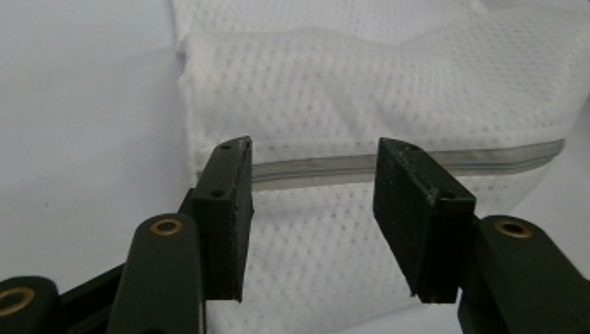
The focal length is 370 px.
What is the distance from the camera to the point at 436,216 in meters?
0.077

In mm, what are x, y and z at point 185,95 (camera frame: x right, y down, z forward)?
(-56, -37, 186)

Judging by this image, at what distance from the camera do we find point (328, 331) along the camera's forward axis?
6.69 inches

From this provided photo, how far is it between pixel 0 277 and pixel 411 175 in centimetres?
15.1

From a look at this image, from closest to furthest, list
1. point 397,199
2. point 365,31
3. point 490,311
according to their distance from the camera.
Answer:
point 490,311, point 397,199, point 365,31

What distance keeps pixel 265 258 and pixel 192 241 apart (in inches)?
4.04

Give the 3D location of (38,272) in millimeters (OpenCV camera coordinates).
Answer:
(-100, 41, 138)

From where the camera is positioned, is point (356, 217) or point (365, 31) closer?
point (356, 217)

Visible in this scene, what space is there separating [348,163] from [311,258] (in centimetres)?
5.4

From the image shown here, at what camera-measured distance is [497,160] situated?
8.56 inches

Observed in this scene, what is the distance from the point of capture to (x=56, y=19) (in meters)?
0.188

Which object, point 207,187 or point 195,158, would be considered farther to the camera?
point 195,158

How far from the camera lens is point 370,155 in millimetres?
202

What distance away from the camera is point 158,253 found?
65 millimetres

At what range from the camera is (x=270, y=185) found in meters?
0.178

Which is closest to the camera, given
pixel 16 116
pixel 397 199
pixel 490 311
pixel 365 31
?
pixel 490 311

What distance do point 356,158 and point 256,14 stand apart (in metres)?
0.123

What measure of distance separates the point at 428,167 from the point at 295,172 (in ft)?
0.332

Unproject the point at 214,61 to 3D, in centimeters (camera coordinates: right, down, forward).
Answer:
(-4.3, -5.5, 19.2)

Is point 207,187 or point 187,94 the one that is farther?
point 187,94

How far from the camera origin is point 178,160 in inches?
6.96

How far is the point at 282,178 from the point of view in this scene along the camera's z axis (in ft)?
0.596
